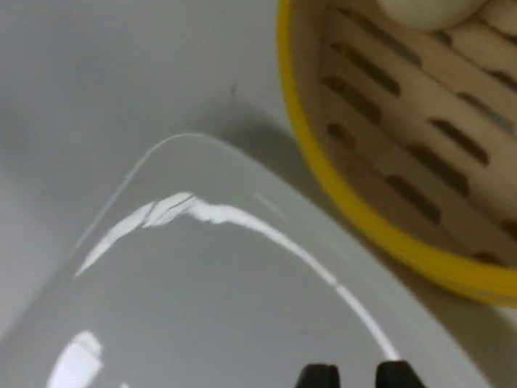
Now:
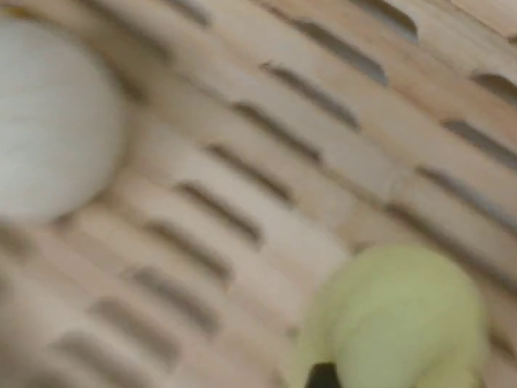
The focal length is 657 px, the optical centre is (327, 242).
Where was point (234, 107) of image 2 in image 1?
out of view
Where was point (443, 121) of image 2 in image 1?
out of view
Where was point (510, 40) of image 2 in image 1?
out of view
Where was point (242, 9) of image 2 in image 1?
out of view
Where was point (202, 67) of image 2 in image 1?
out of view
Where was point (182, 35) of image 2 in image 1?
out of view
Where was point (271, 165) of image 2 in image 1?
out of view
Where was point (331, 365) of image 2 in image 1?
on the gripper
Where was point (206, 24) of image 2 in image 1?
out of view
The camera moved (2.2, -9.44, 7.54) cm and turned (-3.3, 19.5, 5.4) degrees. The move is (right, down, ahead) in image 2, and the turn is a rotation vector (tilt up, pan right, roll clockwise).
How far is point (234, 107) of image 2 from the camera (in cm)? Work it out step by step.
Match in image 1: out of view, so can't triangulate
Estimated depth ≈ 19.1 cm
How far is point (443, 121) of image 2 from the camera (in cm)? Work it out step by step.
Match in image 1: out of view, so can't triangulate
Estimated depth ≈ 18.7 cm
